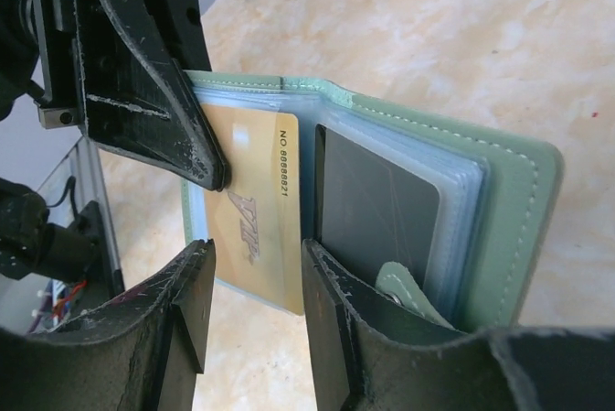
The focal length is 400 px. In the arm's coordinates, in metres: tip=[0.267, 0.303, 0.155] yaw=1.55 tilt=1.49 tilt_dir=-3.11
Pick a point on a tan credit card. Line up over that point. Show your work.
Tan credit card: at (253, 210)
Going straight down, the gripper lands at: (279, 263)
Offset right in the image: about -0.002 m
Offset up in the image: about 0.018 m
Image right, in the arm's axes = (cos(yaw), sin(yaw)) = (cos(1.55), sin(1.55)) = (0.021, 1.000)
Image up, in the arm's axes = (-sin(yaw), cos(yaw)) = (-1.000, 0.021)
Move = offset right * image right + offset up * image up = -0.002 * (0.021, 1.000) + 0.018 * (-1.000, 0.021) = (-0.018, -0.002) m
Goal = tip + move = (0.267, 0.303) + (-0.018, -0.002) = (0.249, 0.301) m
Distance to move = sqrt((-0.018)^2 + (-0.002)^2) = 0.018 m
Lined up before moving (within 0.02 m)? 0.018 < 0.02, so yes
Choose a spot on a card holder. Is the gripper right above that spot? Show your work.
Card holder: at (490, 310)
Going straight down, the gripper lands at: (279, 263)
Offset right in the image: about 0.070 m
Offset up in the image: about -0.038 m
Image right, in the arm's axes = (cos(yaw), sin(yaw)) = (cos(1.55), sin(1.55)) = (0.021, 1.000)
Image up, in the arm's axes = (-sin(yaw), cos(yaw)) = (-1.000, 0.021)
Move = offset right * image right + offset up * image up = 0.070 * (0.021, 1.000) + (-0.038) * (-1.000, 0.021) = (0.039, 0.069) m
Goal = tip + move = (0.267, 0.303) + (0.039, 0.069) = (0.306, 0.372) m
Distance to move = sqrt(0.039^2 + 0.069^2) = 0.079 m
Lined up (within 0.02 m)? 0.079 >= 0.02, so no
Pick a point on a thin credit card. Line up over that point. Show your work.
Thin credit card: at (377, 202)
Going straight down, the gripper lands at: (279, 263)
Offset right in the image: about 0.052 m
Offset up in the image: about -0.007 m (as if seen from straight overhead; perspective puts the point's pixel above the landing spot)
Image right, in the arm's axes = (cos(yaw), sin(yaw)) = (cos(1.55), sin(1.55)) = (0.021, 1.000)
Image up, in the arm's axes = (-sin(yaw), cos(yaw)) = (-1.000, 0.021)
Move = offset right * image right + offset up * image up = 0.052 * (0.021, 1.000) + (-0.007) * (-1.000, 0.021) = (0.008, 0.052) m
Goal = tip + move = (0.267, 0.303) + (0.008, 0.052) = (0.275, 0.355) m
Distance to move = sqrt(0.008^2 + 0.052^2) = 0.053 m
Lined up before moving (within 0.02 m)? 0.053 >= 0.02, so no
